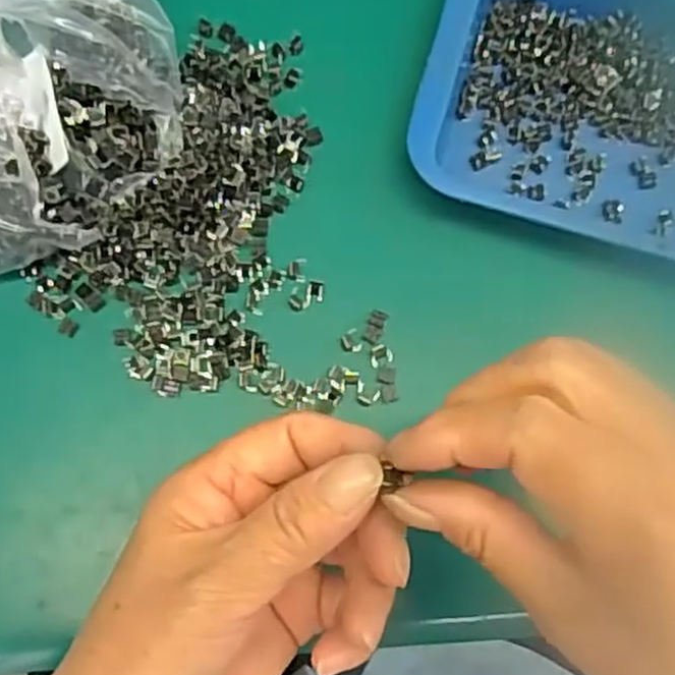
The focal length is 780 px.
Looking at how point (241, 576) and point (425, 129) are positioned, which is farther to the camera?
point (425, 129)

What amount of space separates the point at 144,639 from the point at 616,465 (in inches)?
5.17

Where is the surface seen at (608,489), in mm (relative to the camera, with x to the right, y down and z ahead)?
(63, 36, 181)

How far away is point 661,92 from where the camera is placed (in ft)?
1.156

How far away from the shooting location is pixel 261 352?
31.6 cm

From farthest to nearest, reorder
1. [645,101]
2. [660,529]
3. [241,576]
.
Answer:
[645,101] > [241,576] > [660,529]

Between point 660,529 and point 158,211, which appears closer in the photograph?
point 660,529

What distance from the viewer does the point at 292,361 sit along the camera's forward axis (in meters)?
0.316

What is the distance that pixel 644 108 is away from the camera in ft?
1.150

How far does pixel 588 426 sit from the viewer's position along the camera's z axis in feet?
0.629

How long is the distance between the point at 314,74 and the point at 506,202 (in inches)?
3.97

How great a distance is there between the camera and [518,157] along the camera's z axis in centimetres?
34.5

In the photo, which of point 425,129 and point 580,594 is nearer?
point 580,594

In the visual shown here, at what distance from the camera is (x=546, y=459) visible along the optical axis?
0.186 metres

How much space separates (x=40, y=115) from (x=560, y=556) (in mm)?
256

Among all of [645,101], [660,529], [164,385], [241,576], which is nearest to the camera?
[660,529]

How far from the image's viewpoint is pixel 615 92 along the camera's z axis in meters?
0.351

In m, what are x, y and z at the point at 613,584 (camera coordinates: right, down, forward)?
(0.067, 0.061, 0.187)

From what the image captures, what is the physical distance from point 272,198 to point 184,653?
0.639ft

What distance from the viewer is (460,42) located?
339mm

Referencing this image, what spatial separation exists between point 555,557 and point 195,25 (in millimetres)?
272

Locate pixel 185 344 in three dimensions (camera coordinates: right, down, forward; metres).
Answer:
(-0.061, 0.004, 0.312)

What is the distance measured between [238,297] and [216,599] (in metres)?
0.145
